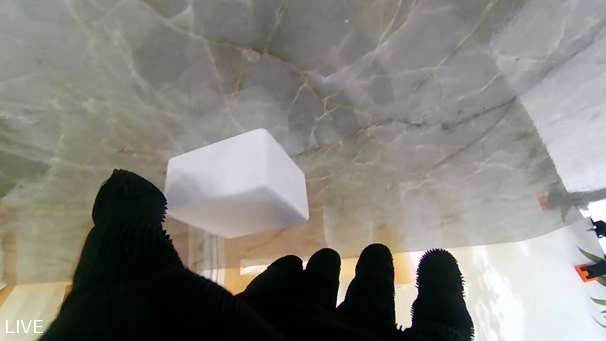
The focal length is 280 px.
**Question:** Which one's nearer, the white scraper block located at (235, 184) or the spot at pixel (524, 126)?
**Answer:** The white scraper block located at (235, 184)

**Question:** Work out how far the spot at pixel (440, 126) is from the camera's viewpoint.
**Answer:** 145 millimetres

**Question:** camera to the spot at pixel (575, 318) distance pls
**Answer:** 363 millimetres

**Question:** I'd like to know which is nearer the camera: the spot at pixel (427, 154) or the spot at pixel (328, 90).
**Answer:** The spot at pixel (328, 90)

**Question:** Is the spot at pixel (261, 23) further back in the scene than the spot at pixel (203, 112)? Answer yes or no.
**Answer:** No

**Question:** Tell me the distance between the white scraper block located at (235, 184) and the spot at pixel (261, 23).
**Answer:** 65 millimetres

